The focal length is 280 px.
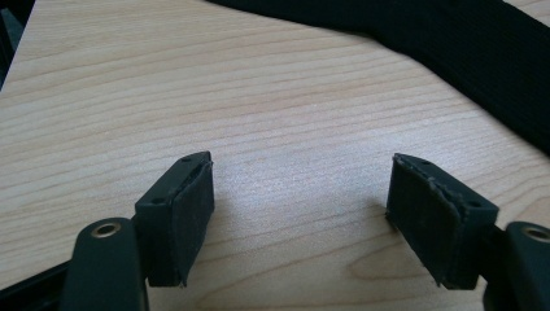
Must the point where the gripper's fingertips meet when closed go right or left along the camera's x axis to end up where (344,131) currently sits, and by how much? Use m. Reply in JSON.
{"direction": "right", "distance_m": 0.020}

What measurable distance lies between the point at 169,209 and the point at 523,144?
144 mm

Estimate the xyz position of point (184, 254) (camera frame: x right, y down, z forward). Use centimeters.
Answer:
(-2.2, 2.4, 6.9)

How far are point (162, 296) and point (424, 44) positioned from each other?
16.6cm

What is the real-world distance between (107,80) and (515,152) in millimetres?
188

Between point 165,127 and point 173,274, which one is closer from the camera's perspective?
point 173,274

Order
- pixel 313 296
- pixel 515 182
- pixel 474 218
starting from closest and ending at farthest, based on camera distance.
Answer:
pixel 474 218, pixel 313 296, pixel 515 182

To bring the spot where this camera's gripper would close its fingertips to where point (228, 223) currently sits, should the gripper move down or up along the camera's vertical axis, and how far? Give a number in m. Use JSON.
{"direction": "down", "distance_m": 0.018}

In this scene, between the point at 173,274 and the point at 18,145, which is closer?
the point at 173,274

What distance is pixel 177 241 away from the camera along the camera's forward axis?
65 mm

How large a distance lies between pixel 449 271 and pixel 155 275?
70mm

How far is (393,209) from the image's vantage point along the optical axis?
0.094 meters

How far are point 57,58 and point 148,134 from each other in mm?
73

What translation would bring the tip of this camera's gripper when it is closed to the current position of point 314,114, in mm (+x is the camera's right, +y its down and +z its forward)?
(8, -25, 15)

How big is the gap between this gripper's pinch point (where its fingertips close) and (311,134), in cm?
1.9

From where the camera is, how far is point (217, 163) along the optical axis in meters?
0.115

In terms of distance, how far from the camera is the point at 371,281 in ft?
0.307

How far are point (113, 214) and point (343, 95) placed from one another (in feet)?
0.359

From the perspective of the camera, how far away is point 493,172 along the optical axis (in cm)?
11.3

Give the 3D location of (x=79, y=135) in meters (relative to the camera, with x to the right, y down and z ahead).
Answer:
(-0.084, -0.009, 0.121)

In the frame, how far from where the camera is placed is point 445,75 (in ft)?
0.457

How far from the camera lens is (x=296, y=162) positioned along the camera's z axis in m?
0.115

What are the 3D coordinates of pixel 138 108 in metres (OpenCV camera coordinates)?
(-0.062, -0.022, 0.128)

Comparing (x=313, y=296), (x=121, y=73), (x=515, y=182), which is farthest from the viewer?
(x=121, y=73)

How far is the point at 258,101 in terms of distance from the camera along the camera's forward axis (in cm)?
13.0

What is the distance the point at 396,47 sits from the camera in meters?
0.148
